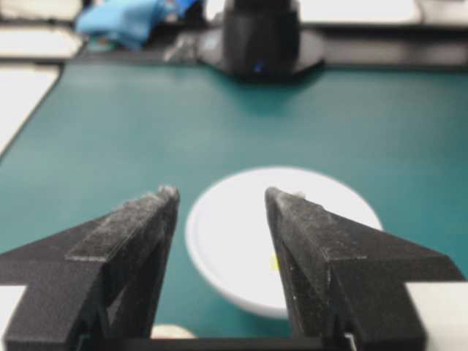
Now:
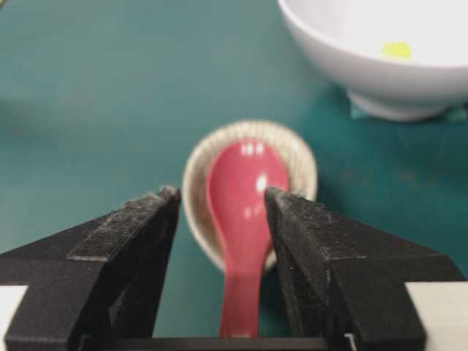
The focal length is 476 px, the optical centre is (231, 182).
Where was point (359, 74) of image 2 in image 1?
[235, 303]
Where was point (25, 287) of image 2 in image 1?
on the gripper
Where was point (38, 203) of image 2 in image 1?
out of view
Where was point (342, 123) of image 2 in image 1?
[236, 316]
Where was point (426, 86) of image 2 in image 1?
[277, 317]
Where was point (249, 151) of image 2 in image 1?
out of view
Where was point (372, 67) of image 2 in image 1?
[242, 303]
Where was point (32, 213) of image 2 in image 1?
out of view
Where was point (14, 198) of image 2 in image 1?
out of view
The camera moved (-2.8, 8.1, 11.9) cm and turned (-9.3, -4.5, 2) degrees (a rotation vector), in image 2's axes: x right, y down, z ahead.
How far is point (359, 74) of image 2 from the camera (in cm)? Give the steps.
In image 1: (235, 303)
Lens distortion: small
Without the rotation = (235, 303) rotated by (9.3, 4.5, -2) degrees = (275, 223)
Shift in y = 223 − 74 = 149 px
Pixels from centre = 223 − 182 = 41 px
Depth = (focal length × move down − pixels from centre × move ahead) / shift = (476 × 8.1 − 41 × 11.9) / 149 = (3855.6 − 487.9) / 149 = 3367.7 / 149 = 22.6 cm
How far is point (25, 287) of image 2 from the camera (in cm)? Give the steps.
In image 1: it moves with the camera, so can't triangulate
Estimated depth ≈ 8.3 cm
